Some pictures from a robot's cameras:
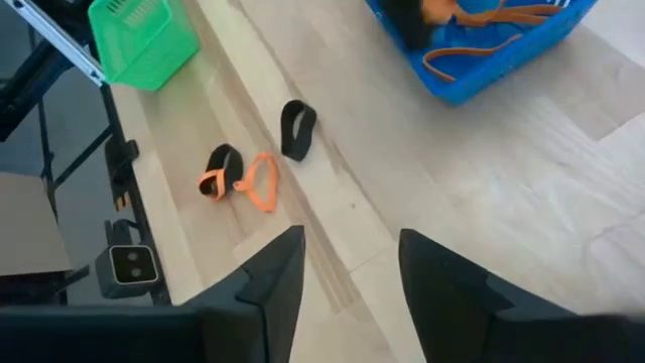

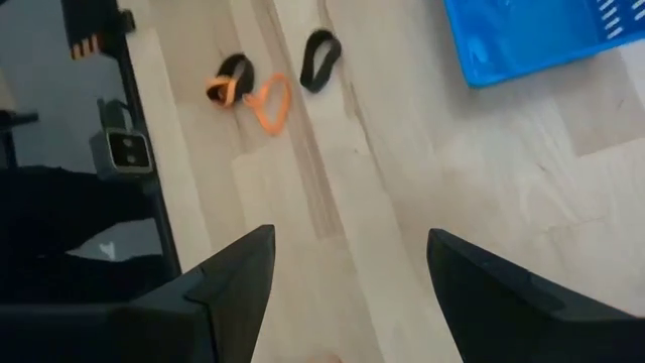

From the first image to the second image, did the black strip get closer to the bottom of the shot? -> no
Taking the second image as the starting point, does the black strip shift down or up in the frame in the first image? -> down
